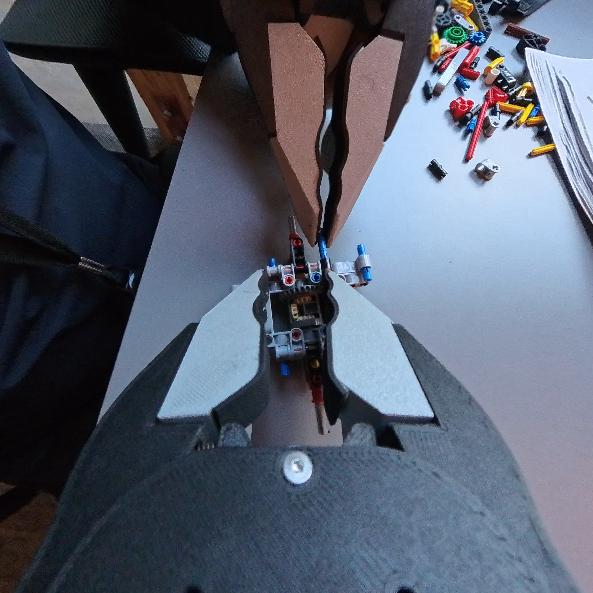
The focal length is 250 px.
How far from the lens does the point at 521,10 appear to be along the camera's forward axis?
0.24 meters

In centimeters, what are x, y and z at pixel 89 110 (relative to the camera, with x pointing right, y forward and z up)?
(-94.1, 113.2, 84.8)

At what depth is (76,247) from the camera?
0.597 ft

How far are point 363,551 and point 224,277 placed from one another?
0.16 m

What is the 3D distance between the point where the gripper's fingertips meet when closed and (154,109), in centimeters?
111.0

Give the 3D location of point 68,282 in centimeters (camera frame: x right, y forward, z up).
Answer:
(-16.1, 17.6, 1.0)

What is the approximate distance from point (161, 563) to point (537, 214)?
27.1cm

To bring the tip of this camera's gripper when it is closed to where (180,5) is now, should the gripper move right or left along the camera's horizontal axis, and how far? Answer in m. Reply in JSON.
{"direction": "left", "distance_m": 0.089}

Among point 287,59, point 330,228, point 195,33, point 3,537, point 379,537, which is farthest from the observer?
point 3,537

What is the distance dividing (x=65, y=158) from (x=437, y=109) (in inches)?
11.96

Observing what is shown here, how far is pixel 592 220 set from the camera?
18.0 centimetres

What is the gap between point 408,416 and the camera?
6.3 cm

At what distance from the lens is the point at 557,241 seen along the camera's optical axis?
0.18m

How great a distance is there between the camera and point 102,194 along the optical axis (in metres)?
0.21

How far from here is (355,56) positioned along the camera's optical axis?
0.377 ft

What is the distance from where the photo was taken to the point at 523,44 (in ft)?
0.74

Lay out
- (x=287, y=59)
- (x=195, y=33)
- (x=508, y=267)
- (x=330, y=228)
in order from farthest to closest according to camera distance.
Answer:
1. (x=195, y=33)
2. (x=508, y=267)
3. (x=330, y=228)
4. (x=287, y=59)

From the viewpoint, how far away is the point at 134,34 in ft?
0.82

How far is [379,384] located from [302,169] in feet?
0.37

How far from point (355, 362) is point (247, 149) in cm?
19.7

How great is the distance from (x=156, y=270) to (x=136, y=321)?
0.04 meters

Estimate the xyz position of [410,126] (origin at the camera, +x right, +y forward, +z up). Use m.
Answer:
(0.096, 0.210, 0.143)

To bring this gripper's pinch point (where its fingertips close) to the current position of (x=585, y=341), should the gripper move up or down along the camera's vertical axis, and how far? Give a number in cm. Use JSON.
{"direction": "down", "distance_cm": 4.3}

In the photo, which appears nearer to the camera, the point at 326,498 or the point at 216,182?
the point at 326,498

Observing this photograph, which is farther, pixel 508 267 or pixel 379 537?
pixel 508 267

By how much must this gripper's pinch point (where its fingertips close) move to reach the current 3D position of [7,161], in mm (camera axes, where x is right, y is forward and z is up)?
(-178, 1, 69)
